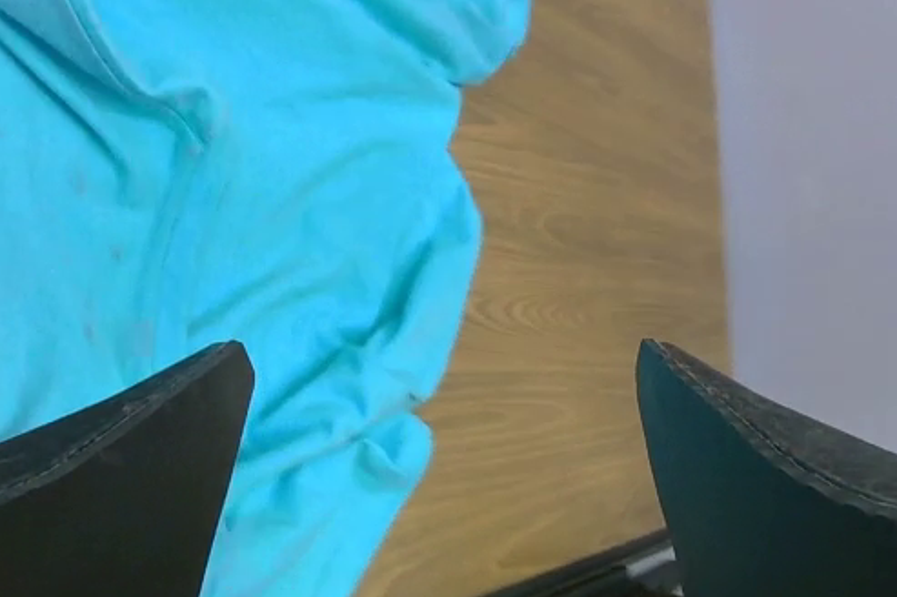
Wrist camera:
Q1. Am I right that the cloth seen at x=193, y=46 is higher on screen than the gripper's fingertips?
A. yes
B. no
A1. A

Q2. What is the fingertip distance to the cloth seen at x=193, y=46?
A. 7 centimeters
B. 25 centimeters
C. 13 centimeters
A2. B

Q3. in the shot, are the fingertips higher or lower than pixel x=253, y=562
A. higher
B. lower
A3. A

